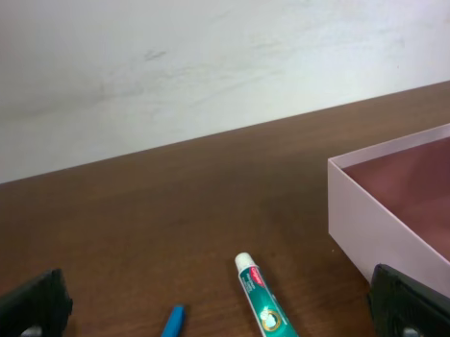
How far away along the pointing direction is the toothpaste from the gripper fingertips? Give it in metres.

about 0.093m

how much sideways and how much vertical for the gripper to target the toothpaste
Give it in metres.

right: 0.042m and down: 0.136m

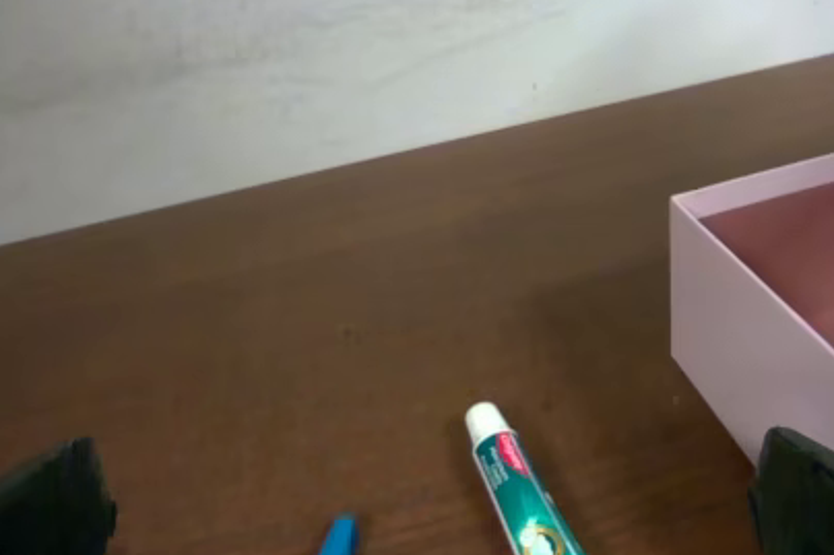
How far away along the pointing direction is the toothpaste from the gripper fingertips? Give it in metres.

about 0.102m

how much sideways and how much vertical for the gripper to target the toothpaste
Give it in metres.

right: 0.036m and down: 0.136m

